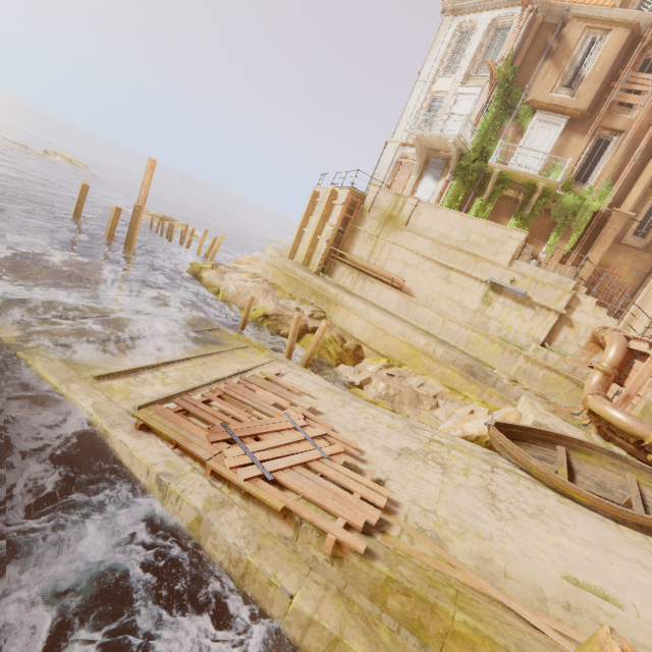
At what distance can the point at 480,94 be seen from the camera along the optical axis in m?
19.0

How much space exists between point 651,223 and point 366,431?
67.6ft

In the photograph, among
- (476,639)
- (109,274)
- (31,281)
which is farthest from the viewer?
(109,274)

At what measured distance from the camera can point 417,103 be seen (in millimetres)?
21797

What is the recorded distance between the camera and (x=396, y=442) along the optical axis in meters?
8.83

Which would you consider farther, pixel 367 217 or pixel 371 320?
pixel 367 217

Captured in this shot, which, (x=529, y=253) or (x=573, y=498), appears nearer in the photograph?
(x=573, y=498)

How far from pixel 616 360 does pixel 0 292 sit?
1943 centimetres

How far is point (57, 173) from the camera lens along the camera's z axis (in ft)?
123

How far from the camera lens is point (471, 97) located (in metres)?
19.4

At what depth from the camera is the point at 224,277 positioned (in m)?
18.5

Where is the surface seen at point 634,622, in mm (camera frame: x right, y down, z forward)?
(4867, 4690, 5148)

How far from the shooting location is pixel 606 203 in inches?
658

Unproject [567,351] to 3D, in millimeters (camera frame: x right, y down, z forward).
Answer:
(9643, 1035, 12992)

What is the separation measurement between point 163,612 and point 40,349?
6.55m

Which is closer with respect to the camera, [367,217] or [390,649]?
[390,649]

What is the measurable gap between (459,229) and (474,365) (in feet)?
21.1

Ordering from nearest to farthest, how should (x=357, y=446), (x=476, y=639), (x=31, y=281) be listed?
(x=476, y=639), (x=357, y=446), (x=31, y=281)

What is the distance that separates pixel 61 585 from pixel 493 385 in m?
13.0

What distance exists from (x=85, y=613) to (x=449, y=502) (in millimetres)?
6440

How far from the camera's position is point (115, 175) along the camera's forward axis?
60.9 metres

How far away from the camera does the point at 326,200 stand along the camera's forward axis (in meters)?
19.3

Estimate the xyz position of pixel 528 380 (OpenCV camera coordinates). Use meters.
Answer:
(8.03, 2.17, 12.95)
